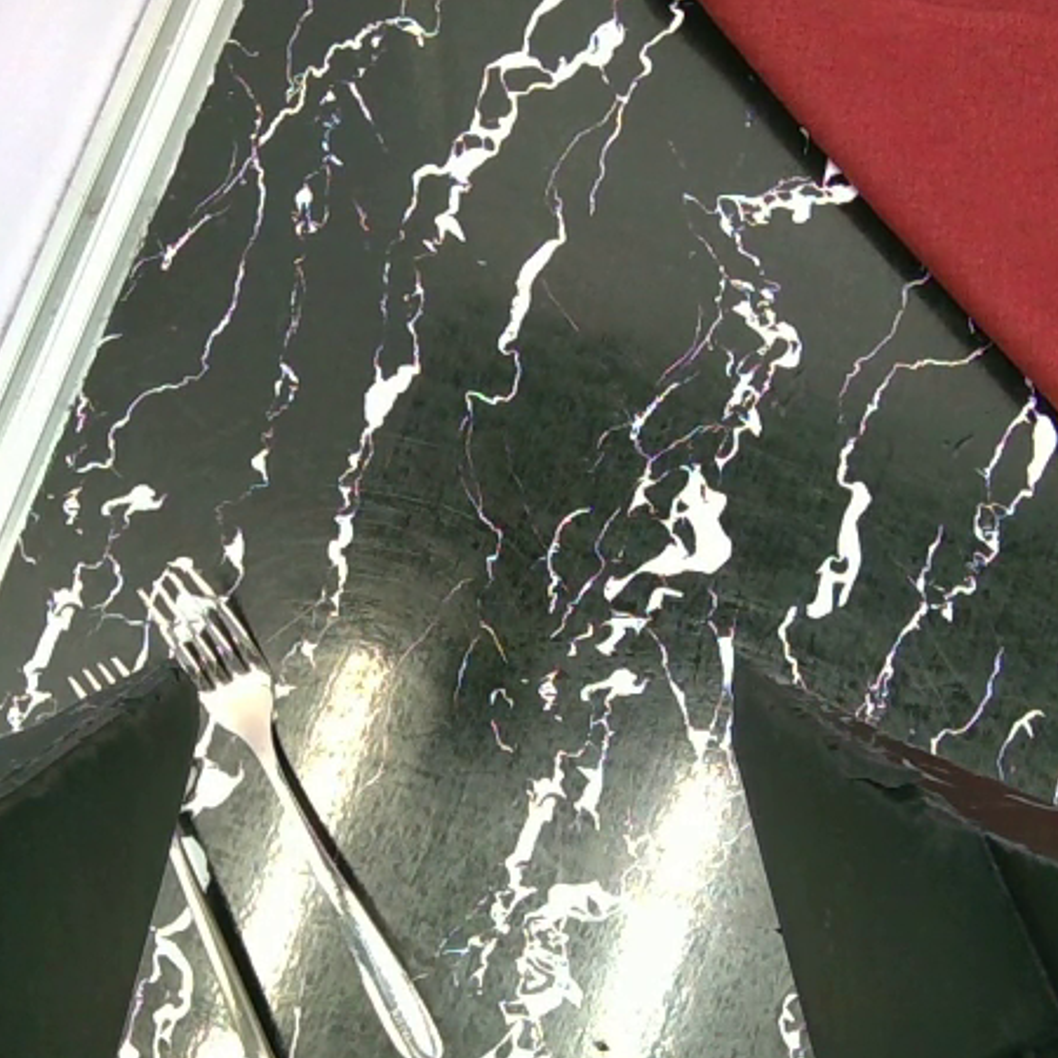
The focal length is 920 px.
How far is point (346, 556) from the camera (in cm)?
33.7
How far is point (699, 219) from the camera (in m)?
0.345
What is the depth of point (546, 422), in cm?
33.9
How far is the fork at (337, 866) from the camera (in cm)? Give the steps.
Real size ≈ 19.7 cm
Endpoints: (169, 568), (441, 1049)
Size in pixels = √((441 − 169)² + (1049 − 568)²) = 553 px
Distance = focal length × real size ÷ size in pixels = 920 × 19.7 ÷ 553 = 32.8 cm
